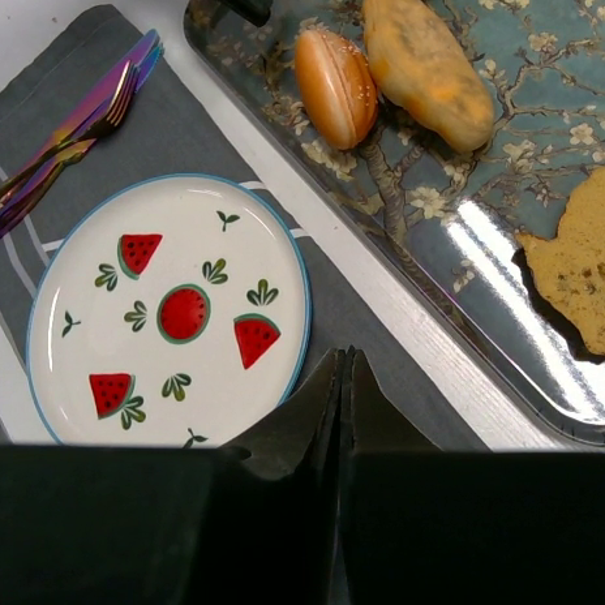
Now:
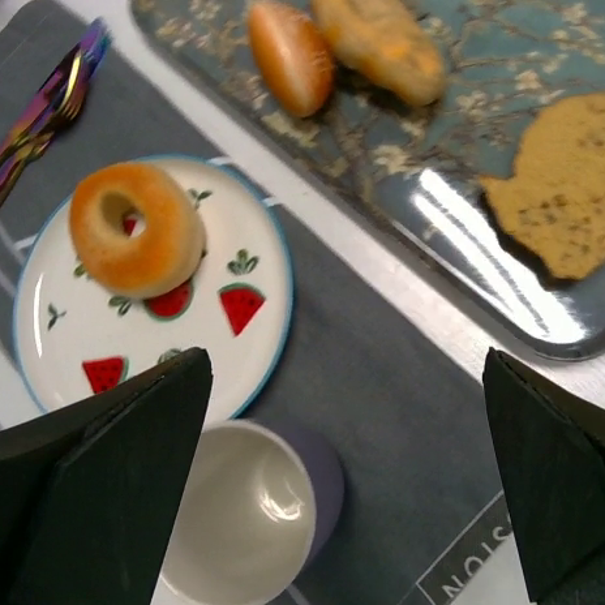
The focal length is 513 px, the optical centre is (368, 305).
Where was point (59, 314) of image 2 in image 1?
[74, 322]
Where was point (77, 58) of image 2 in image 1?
[127, 67]
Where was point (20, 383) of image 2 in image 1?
[27, 391]
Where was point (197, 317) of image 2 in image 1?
[210, 344]
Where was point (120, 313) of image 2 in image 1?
[134, 329]
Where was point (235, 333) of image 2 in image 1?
[246, 365]
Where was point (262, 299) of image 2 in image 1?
[277, 334]
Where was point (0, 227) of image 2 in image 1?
[31, 227]
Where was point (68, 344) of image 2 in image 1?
[79, 355]
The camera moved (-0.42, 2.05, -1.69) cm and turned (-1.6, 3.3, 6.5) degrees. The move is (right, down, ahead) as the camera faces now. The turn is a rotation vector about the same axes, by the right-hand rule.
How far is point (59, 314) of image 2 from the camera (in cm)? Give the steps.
In image 1: (74, 322)
Lens distortion: small
Corrected for the turn = (74, 322) rotated by (1.6, -3.3, -6.5) degrees = (37, 344)
Disparity in y = 344 − 314 = 30 px
Pixels from centre = 344 − 305 = 39 px
Depth = (focal length × move down − pixels from centre × move ahead) ÷ disparity = (513 × 2.05 − 39 × (-1.69)) ÷ 30 = (1051.65 − (-65.91)) ÷ 30 = 1117.56 ÷ 30 = 37.3 cm
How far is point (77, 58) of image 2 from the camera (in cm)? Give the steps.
In image 1: (127, 67)
Lens distortion: small
Corrected for the turn = (127, 67) rotated by (1.6, -3.3, -6.5) degrees = (59, 74)
Disparity in x = 59 − 77 = -18 px
Pixels from centre = 59 − 368 = -309 px
Depth = (focal length × move right − pixels from centre × move ahead) ÷ disparity = (513 × (-0.42) − (-309) × (-1.69)) ÷ (-18) = (-215.46 − 522.21) ÷ (-18) = -737.67 ÷ (-18) = 41.0 cm
